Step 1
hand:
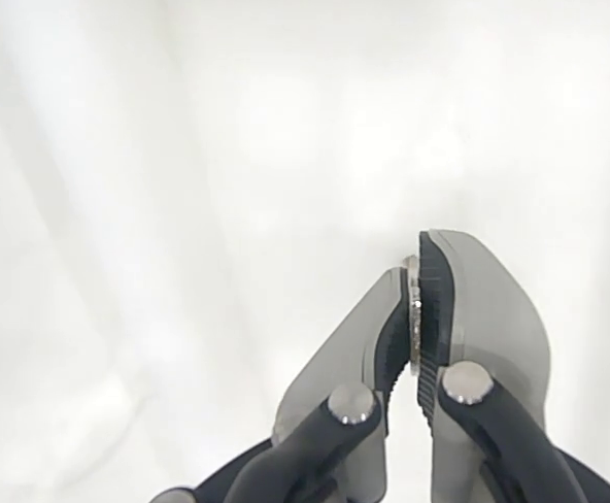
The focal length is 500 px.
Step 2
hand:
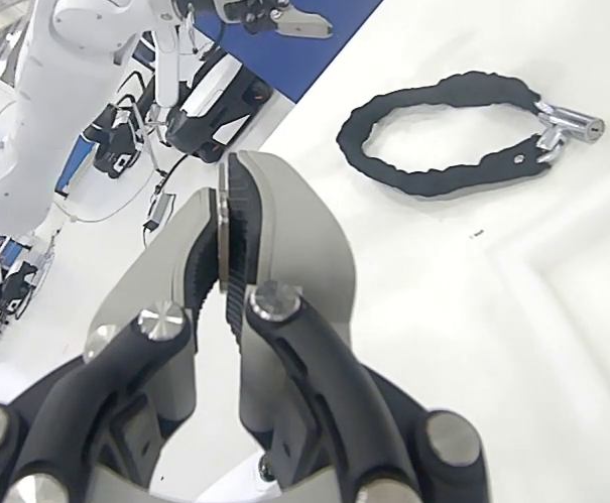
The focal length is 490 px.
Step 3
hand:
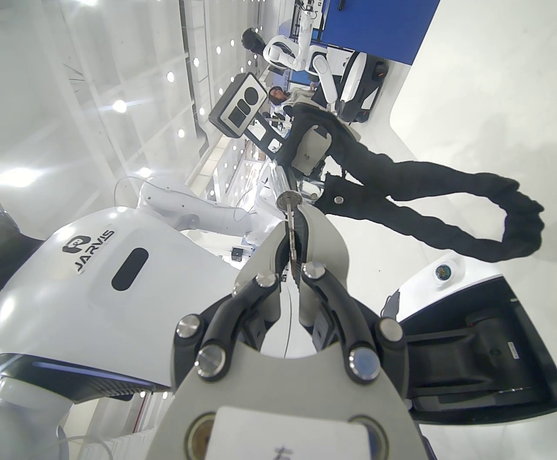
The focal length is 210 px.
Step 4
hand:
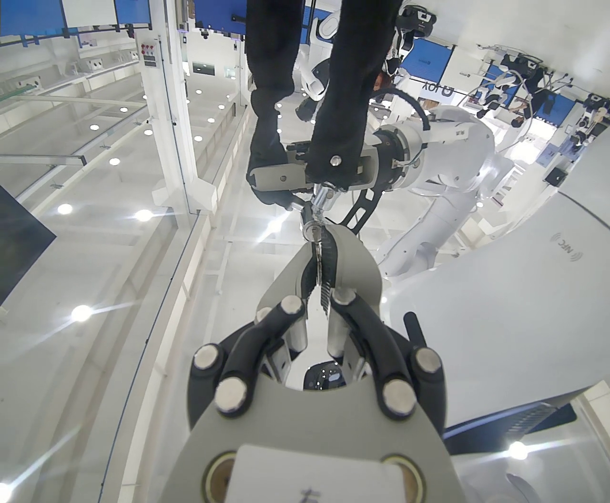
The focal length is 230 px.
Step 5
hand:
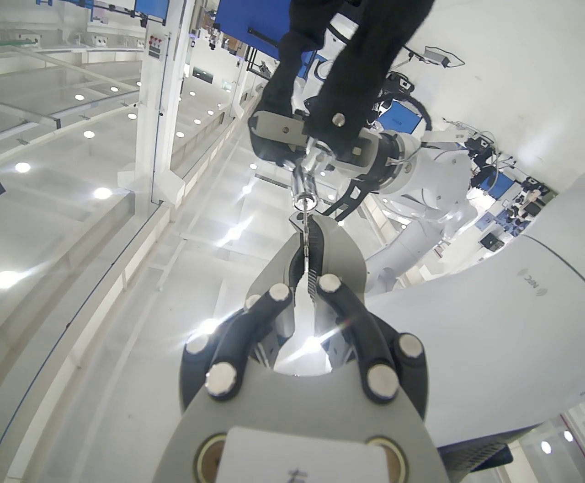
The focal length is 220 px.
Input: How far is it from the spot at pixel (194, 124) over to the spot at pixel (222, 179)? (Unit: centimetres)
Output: ~176.2cm
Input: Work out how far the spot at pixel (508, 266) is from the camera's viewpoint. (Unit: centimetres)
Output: ~27.3cm
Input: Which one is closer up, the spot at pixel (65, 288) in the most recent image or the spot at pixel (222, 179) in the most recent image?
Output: the spot at pixel (65, 288) in the most recent image
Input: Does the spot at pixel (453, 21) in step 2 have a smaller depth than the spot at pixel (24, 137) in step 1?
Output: no
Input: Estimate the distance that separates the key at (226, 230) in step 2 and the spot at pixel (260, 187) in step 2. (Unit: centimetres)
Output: ~1.4cm
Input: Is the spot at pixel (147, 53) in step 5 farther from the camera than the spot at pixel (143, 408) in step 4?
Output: yes
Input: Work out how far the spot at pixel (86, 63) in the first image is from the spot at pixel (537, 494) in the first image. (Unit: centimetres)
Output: ~18.0cm
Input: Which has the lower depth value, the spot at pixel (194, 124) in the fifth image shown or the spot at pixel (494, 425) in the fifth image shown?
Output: the spot at pixel (494, 425) in the fifth image shown
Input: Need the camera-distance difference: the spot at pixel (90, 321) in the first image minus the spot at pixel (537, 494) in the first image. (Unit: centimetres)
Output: ~14.4cm
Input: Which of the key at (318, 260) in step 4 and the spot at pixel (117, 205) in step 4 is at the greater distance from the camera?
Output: the spot at pixel (117, 205) in step 4
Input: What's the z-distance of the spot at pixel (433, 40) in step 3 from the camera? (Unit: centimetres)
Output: ~43.9cm
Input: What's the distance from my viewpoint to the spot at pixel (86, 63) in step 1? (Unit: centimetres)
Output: ~17.5cm
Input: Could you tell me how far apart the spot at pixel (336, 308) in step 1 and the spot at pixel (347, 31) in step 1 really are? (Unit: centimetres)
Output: ~10.5cm
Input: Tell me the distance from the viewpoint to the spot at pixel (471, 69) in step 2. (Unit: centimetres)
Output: ~53.3cm
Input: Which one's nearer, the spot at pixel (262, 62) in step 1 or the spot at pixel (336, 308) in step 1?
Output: the spot at pixel (262, 62) in step 1
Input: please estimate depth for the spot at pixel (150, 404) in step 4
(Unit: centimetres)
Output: ~241.0cm
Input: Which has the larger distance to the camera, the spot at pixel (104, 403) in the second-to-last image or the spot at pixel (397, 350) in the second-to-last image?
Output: the spot at pixel (104, 403) in the second-to-last image
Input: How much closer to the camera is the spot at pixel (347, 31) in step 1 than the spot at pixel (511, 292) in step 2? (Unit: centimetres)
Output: 21.0cm
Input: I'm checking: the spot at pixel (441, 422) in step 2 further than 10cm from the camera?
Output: no
